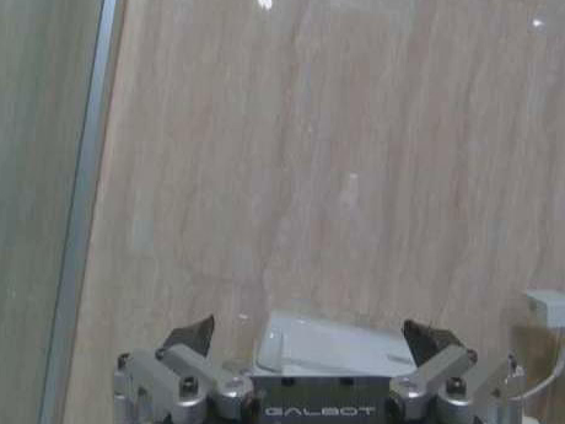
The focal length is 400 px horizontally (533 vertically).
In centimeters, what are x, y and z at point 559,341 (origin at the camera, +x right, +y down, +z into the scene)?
(60.8, 21.3, 85.0)

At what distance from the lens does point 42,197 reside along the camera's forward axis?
2.402 ft

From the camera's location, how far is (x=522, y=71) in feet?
2.86

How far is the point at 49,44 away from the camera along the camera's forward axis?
0.72 meters

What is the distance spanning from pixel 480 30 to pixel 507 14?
7.1 centimetres

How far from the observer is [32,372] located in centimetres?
76.3

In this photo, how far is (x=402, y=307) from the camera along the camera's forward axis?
856 millimetres

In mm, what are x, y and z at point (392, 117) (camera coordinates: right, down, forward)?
(236, -152, 850)

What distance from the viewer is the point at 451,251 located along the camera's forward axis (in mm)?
865

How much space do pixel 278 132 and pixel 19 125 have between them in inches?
18.24

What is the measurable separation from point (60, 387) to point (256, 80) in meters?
0.59

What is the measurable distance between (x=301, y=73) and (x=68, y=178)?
19.07 inches

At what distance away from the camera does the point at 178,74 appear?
2.674 ft

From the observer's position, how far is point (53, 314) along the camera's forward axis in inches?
30.59

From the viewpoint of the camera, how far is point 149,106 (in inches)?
31.91

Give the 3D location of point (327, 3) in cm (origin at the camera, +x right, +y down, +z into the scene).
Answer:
(9.4, -33.2, 83.7)

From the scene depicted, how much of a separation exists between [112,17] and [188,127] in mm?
211

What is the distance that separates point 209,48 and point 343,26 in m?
0.28
